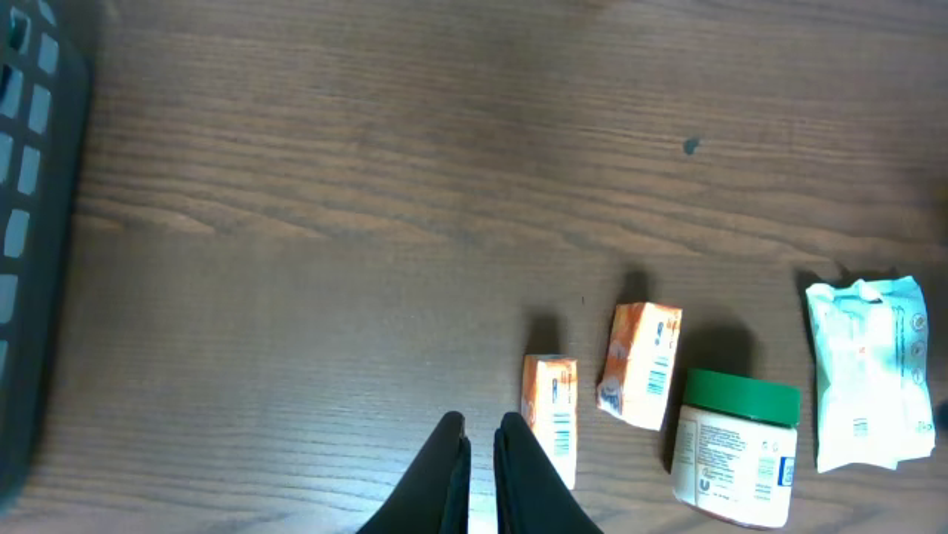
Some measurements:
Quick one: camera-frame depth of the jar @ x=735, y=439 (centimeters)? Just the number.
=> 28.0
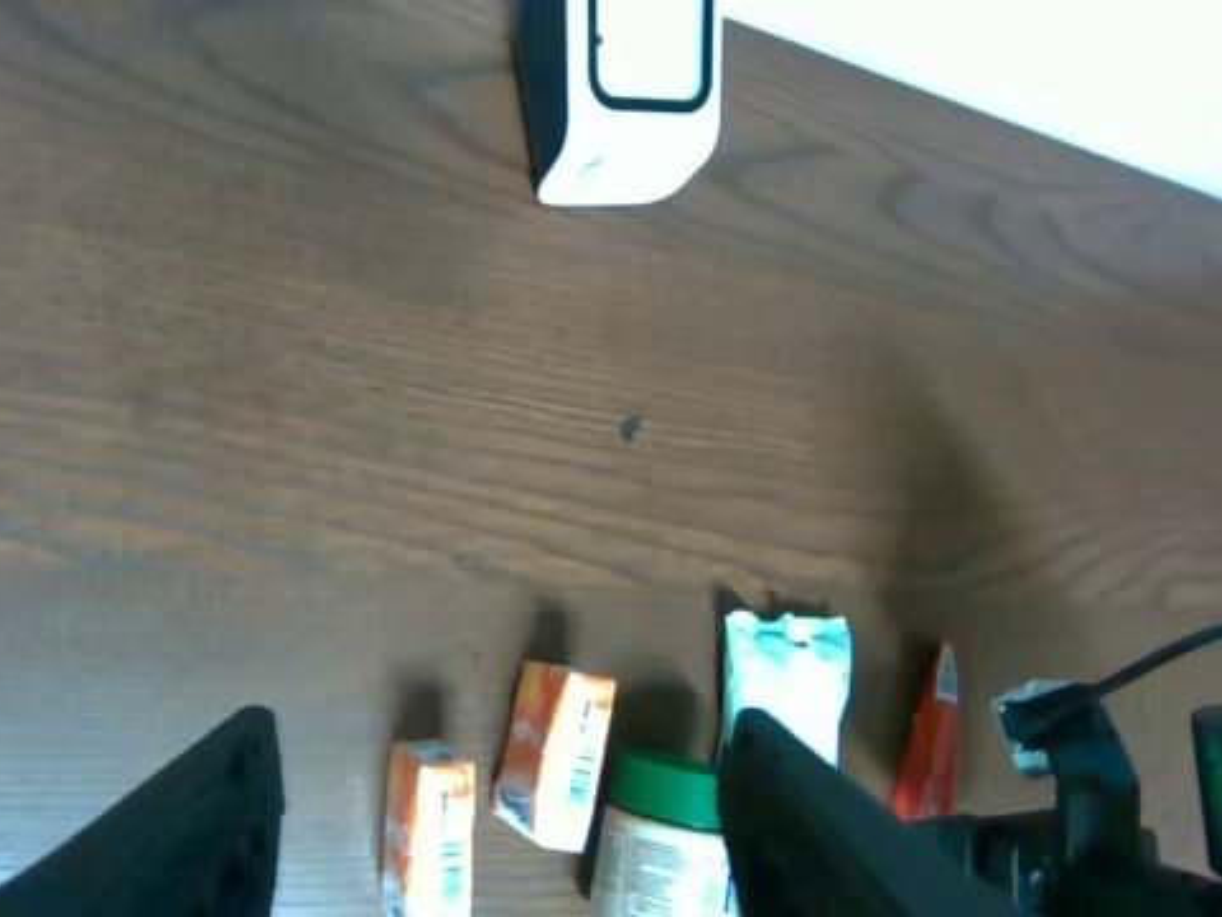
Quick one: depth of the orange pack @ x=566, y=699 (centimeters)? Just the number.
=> 36.2
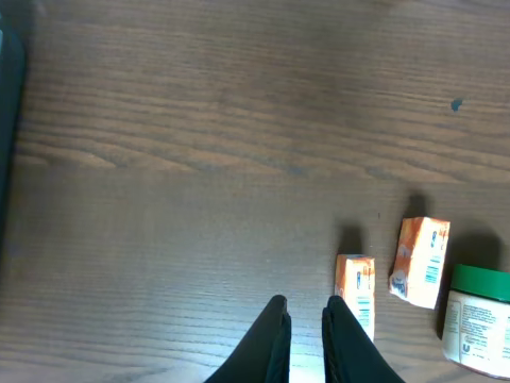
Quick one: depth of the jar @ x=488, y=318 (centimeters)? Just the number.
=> 27.9
